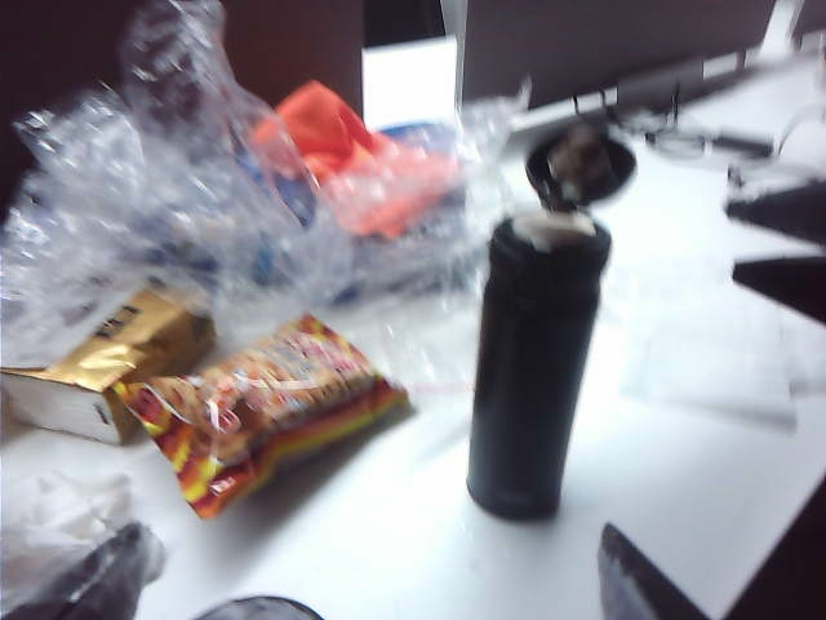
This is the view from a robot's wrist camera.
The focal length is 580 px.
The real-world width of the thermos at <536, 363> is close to 5.7cm.
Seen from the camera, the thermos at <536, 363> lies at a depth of 30.8cm.
